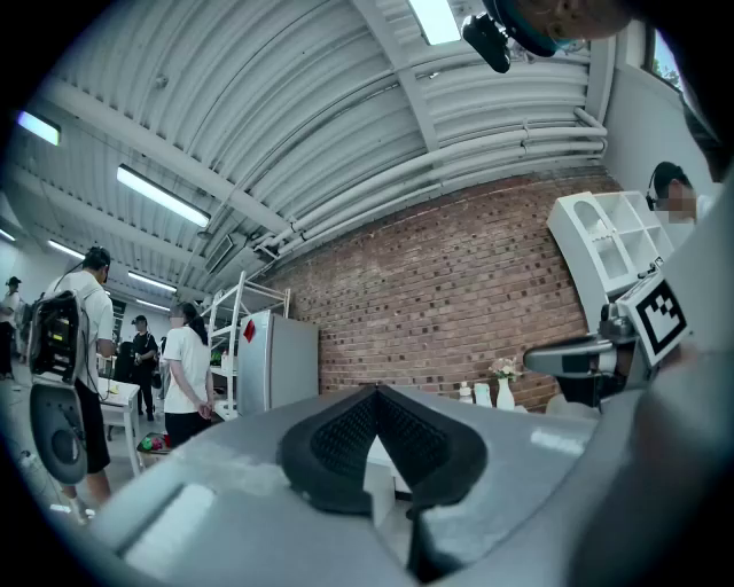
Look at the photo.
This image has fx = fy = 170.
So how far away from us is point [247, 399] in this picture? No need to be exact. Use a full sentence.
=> The scene depth at point [247, 399] is 108 centimeters.
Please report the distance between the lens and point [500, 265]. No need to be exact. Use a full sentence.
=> The distance from the camera to point [500, 265] is 104 centimeters.
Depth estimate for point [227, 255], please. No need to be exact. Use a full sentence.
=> In camera coordinates, point [227, 255] has a depth of 213 centimeters.
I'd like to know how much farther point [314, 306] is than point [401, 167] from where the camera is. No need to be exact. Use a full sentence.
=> How much farther point [314, 306] is than point [401, 167] from the camera: 63 centimeters.
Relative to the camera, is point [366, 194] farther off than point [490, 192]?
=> Yes.
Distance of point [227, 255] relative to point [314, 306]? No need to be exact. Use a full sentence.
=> The straight-line distance between point [314, 306] and point [227, 255] is 173 centimeters.
